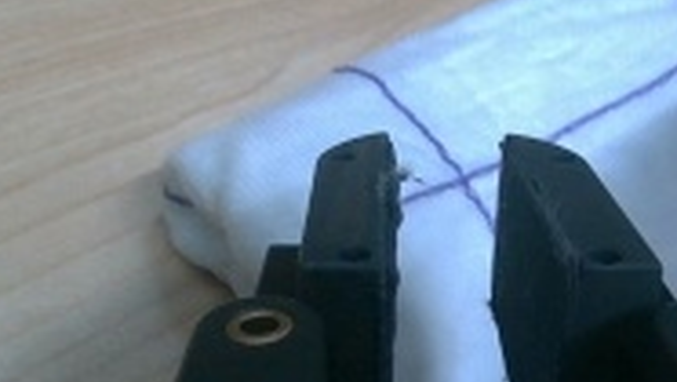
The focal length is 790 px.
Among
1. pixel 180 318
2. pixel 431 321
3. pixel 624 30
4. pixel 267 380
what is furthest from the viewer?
pixel 624 30

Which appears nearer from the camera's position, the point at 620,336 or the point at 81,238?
the point at 620,336

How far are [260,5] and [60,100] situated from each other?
2.10 inches

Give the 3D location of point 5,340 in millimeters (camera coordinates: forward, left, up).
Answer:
(132, 55, -24)

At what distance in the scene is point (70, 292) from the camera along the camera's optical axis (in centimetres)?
13.9

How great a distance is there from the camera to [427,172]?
0.488 ft

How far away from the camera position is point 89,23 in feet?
0.568

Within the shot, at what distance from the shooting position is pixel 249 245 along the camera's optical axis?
129 mm

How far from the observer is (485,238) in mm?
139

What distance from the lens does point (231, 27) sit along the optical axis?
182mm

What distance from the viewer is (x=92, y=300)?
0.458ft

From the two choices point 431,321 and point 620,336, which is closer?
point 620,336

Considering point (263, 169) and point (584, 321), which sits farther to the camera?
point (263, 169)

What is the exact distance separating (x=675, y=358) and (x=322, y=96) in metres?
0.101

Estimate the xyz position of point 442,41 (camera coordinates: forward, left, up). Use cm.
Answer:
(16.9, -2.2, 3.2)

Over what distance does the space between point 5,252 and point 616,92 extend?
0.125m

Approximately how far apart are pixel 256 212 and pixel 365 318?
59 mm

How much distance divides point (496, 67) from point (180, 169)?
6.9 centimetres

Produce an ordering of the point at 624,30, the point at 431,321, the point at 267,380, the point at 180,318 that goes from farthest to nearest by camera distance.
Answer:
the point at 624,30
the point at 180,318
the point at 431,321
the point at 267,380

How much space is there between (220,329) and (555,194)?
39 millimetres

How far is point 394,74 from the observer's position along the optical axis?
0.162 m

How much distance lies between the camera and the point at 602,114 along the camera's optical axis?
163 mm

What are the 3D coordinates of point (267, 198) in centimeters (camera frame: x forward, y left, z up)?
(13.3, 1.2, -0.1)
